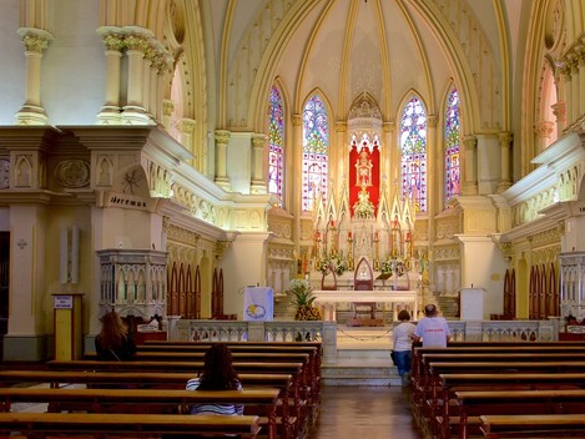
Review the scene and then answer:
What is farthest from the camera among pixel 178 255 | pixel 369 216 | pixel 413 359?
pixel 369 216

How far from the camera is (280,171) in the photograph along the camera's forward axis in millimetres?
28223

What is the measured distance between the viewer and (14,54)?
639 inches

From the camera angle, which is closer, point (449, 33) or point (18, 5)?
point (18, 5)

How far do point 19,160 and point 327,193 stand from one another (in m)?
15.6

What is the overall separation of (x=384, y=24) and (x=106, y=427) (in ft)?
82.7

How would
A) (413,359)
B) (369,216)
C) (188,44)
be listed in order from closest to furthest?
1. (413,359)
2. (188,44)
3. (369,216)

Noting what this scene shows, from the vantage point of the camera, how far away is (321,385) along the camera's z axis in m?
11.5

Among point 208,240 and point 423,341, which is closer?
point 423,341

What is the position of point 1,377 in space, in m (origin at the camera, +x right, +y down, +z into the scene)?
(-2.57, 1.42, 6.77)

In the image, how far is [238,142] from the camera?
79.1 ft

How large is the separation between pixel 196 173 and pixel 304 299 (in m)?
4.66

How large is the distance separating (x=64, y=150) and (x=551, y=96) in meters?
13.5

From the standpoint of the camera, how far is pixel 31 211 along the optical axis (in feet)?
49.7

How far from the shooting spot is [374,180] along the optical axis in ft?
96.5

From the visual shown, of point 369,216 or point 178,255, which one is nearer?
point 178,255

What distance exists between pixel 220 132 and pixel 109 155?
8956 millimetres

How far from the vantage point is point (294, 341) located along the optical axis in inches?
542

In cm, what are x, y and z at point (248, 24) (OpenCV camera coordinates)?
(-134, -629, 2415)

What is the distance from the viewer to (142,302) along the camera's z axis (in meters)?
14.1

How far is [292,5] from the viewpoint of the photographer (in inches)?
945

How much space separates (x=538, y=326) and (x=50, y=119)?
10.9 metres

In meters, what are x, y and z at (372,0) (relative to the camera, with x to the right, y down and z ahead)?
(2.97, -7.97, 26.78)
